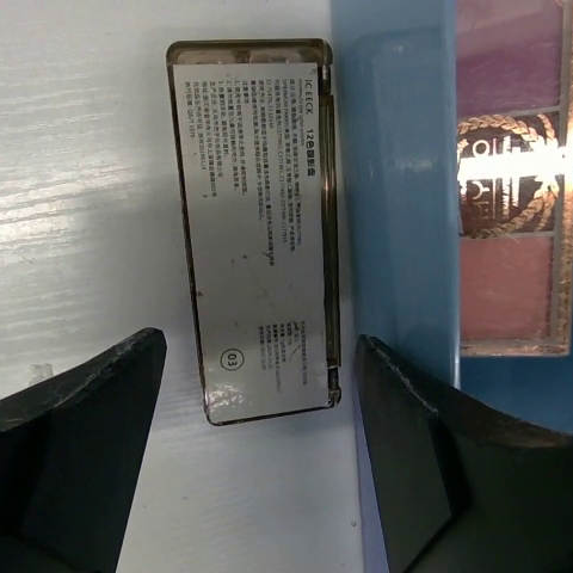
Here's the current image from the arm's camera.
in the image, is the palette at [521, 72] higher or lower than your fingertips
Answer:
higher
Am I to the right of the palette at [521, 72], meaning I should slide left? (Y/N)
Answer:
N
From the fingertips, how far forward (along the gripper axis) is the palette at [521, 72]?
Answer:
3.7 cm
